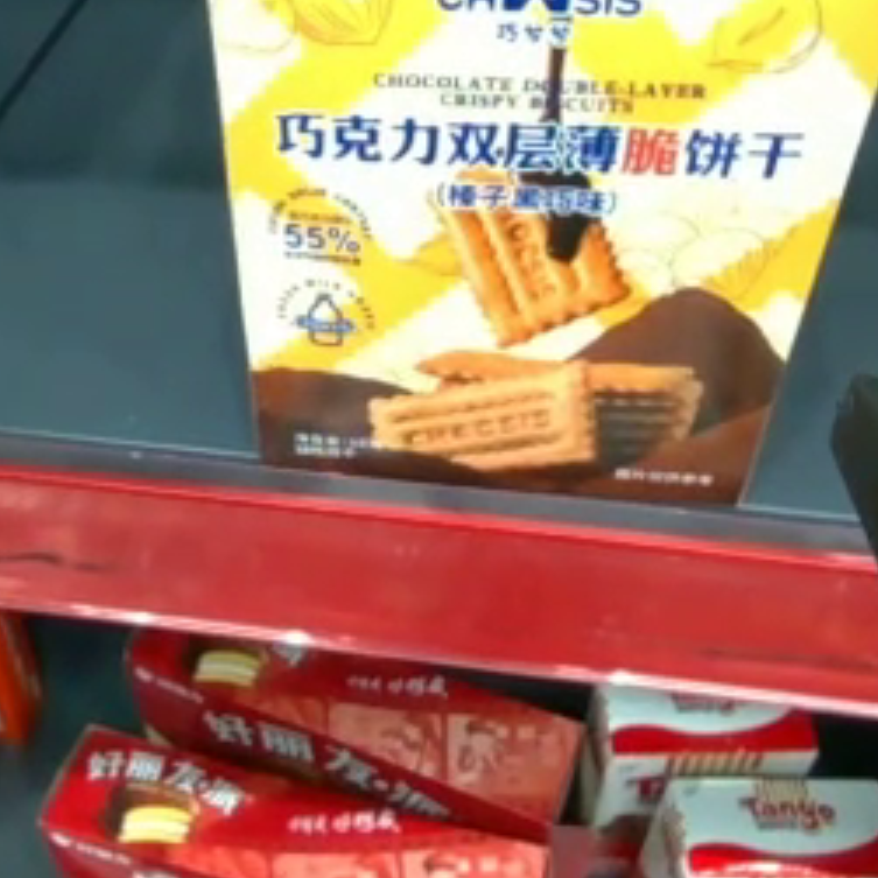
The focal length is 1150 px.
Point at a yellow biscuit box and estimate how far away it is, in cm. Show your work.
Position in the image: (557, 5)
Edges: (230, 158), (852, 155)
Apparent size = √((852 - 230)² + (158 - 155)²) = 622 px
True size ≈ 10.8 cm
Distance = focal length · true size / apparent size = 1150 · 10.8 / 622 = 20.0 cm
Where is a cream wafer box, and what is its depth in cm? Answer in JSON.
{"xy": [774, 862], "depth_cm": 47.6}
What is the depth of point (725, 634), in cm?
26.2
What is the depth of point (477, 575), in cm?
26.6
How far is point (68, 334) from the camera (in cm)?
31.9
